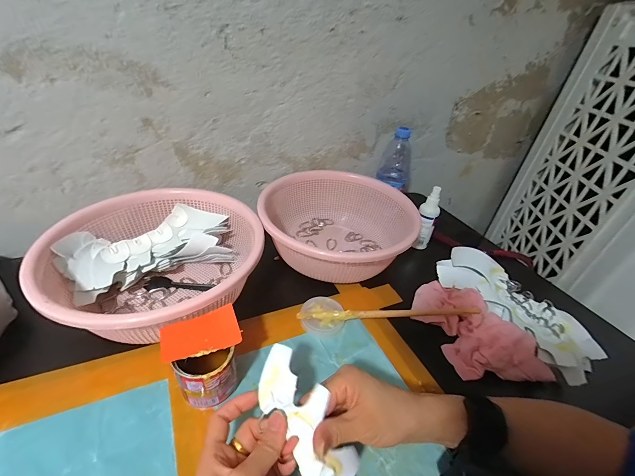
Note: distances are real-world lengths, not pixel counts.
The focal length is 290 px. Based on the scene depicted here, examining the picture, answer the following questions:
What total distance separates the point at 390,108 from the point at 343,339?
50.5 cm

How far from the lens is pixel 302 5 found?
466mm

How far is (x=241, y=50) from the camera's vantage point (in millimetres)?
464

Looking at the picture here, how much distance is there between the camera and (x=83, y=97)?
416 mm

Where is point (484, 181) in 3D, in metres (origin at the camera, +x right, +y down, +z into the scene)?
(0.531, -0.180, 0.927)

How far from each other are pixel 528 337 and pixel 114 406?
0.52m

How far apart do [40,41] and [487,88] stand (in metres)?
0.88

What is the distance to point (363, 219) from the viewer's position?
2.038 feet

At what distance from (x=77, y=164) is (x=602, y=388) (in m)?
0.95

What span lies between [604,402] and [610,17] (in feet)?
2.66

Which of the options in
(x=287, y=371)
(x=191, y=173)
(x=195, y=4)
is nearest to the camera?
(x=287, y=371)

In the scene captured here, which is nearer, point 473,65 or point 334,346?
point 334,346

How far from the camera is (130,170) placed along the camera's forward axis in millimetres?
492

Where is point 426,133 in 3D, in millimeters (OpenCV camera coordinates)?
(271, -259, 723)

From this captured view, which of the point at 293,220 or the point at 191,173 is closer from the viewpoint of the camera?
the point at 191,173

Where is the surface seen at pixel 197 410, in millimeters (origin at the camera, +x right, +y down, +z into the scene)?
(-134, 193, 327)

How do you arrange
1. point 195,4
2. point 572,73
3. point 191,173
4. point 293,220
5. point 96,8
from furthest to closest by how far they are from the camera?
point 572,73 → point 293,220 → point 191,173 → point 195,4 → point 96,8

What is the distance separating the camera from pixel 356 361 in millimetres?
391

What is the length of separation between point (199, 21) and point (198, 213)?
28.9 centimetres

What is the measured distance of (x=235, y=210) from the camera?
49.3cm

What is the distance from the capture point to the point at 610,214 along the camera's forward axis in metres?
0.55

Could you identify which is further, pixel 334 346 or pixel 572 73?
pixel 572 73

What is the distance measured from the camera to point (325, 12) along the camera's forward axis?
485 millimetres
